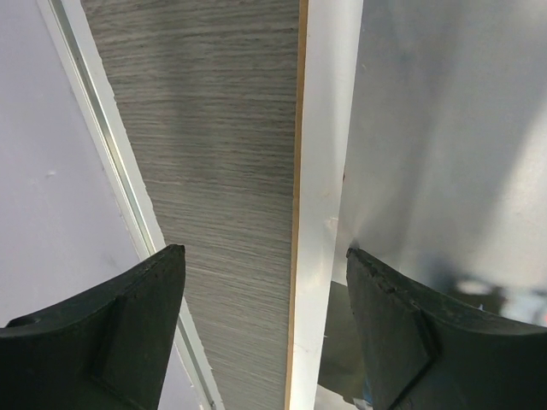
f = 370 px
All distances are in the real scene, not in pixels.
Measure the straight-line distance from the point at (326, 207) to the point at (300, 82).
5.0 cm
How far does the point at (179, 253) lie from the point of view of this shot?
14.0 cm
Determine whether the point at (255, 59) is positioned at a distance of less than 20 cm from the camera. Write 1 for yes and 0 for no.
1
